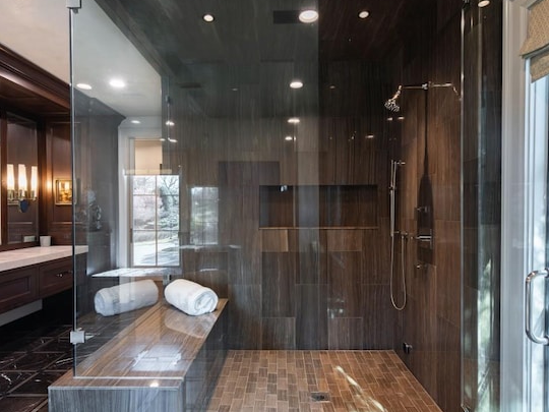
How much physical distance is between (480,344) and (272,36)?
2480mm

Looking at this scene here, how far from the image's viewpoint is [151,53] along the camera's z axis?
8.48 ft

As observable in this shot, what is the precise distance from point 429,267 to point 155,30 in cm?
270

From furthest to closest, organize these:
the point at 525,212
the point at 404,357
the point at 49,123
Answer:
the point at 49,123
the point at 404,357
the point at 525,212

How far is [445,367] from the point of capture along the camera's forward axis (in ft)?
7.00

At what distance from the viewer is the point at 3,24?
2.12 meters

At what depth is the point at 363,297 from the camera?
3.06 metres

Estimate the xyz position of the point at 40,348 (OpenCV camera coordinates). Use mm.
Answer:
(-2172, 1317, 2872)

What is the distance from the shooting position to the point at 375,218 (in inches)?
125

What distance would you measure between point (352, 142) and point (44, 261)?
316 centimetres

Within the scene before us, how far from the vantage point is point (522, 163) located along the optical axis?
1457 millimetres

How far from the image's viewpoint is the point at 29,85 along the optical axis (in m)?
2.80

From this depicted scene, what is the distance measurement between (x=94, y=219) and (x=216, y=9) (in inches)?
69.6

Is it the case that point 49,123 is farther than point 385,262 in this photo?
Yes

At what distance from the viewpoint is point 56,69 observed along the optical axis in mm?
2809

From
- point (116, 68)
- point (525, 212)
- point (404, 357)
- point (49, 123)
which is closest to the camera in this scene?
point (525, 212)

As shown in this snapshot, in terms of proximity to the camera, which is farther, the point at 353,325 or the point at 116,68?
the point at 353,325

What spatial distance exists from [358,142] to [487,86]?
1.40 m

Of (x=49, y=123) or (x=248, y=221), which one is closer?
(x=248, y=221)

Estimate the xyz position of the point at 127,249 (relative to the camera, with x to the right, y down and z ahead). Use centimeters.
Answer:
(-122, 36, 260)

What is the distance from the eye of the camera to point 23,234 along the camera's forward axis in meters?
3.43

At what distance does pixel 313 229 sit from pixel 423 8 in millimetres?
1924

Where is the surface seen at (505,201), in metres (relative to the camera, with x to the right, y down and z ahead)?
(1.08, -0.02, 1.55)
